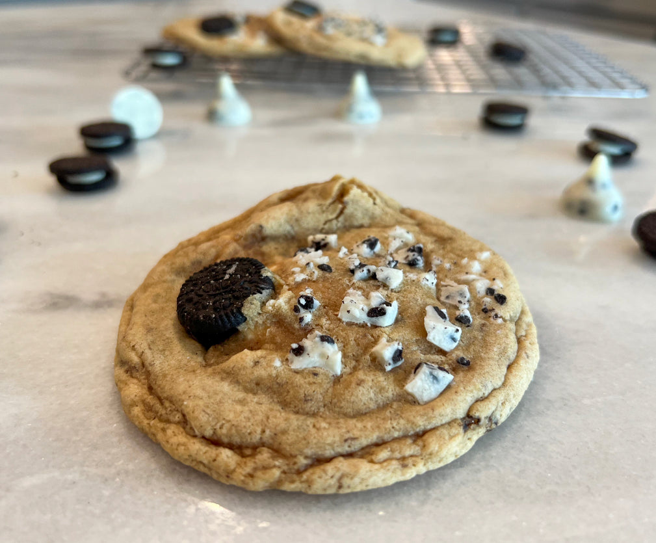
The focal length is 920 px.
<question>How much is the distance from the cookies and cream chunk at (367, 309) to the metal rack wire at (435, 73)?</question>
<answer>~11.3in</answer>
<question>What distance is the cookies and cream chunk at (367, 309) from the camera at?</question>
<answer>~9.5in</answer>
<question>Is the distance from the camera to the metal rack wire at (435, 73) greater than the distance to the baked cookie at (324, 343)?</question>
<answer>yes</answer>
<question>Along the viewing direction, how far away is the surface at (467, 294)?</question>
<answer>~10.0in</answer>
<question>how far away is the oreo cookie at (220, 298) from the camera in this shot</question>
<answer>~9.7in</answer>
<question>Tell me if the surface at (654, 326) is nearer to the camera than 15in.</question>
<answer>yes</answer>
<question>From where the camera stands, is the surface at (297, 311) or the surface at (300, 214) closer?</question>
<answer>the surface at (297, 311)</answer>
